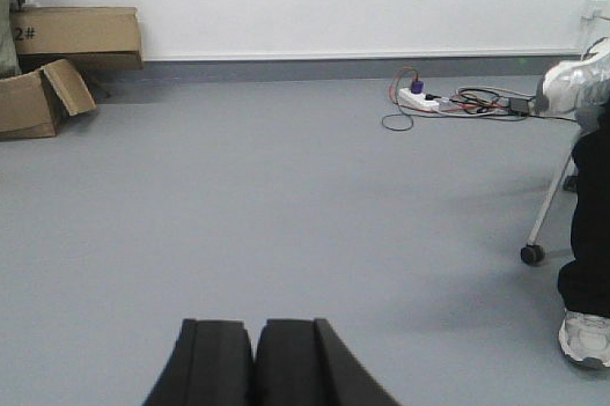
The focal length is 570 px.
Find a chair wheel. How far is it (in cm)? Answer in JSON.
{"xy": [530, 253], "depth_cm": 161.0}
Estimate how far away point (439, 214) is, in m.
1.83
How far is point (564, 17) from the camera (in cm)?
276.3
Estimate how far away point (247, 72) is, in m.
2.76
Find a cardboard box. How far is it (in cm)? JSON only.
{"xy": [98, 37], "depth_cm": 232.2}
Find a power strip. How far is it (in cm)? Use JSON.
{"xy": [410, 100], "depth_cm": 257.0}
